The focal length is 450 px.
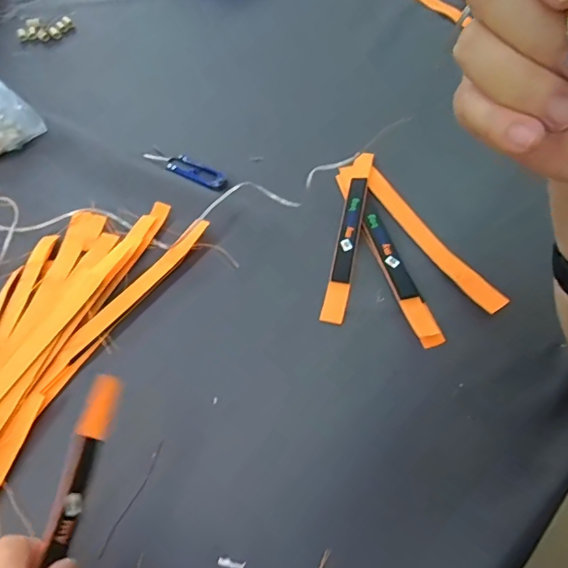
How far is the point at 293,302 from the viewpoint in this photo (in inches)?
16.82

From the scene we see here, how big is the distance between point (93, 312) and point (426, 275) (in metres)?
0.312

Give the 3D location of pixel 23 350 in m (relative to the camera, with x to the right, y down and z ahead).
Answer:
(-0.227, 0.058, 0.390)

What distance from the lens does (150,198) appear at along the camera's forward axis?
500mm

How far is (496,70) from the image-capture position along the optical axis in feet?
0.522

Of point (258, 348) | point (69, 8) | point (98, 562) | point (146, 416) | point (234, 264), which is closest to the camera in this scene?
point (98, 562)

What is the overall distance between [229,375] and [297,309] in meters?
0.087

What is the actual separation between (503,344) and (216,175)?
1.131ft

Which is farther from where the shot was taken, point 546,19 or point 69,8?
point 69,8

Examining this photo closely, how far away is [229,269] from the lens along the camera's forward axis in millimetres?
446

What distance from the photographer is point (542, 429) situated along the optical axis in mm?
342

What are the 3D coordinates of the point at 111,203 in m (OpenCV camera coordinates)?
(-0.193, -0.090, 0.502)

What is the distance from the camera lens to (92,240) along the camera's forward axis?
0.466 metres

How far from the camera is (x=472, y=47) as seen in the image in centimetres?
16.1

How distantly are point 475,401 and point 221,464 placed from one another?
0.209 metres

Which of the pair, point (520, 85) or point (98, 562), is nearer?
point (520, 85)

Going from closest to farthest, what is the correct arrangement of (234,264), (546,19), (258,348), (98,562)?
(546,19)
(98,562)
(258,348)
(234,264)

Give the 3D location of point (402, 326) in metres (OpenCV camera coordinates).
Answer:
(0.105, 0.038, 0.399)

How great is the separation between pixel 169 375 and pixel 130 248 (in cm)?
14.0

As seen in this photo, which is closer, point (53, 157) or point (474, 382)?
point (474, 382)

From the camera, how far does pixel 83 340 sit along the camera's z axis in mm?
398

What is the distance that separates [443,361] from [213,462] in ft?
0.678

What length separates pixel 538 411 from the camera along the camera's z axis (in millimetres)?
349
